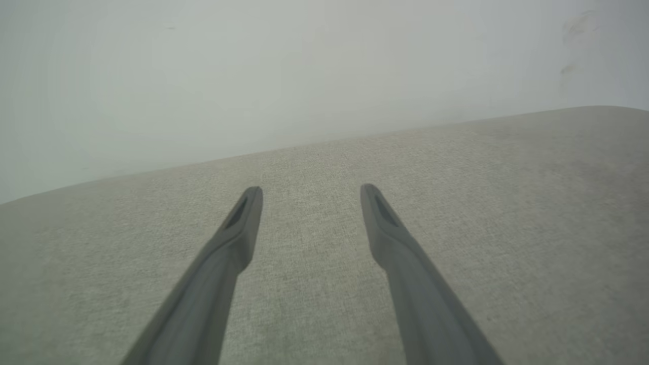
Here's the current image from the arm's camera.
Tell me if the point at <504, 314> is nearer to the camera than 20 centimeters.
Yes.

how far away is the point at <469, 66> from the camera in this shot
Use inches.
20.8

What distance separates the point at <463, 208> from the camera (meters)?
0.203

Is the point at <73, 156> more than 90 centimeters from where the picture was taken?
No.

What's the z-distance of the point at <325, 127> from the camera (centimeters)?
54.5

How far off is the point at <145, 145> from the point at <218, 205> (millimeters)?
388

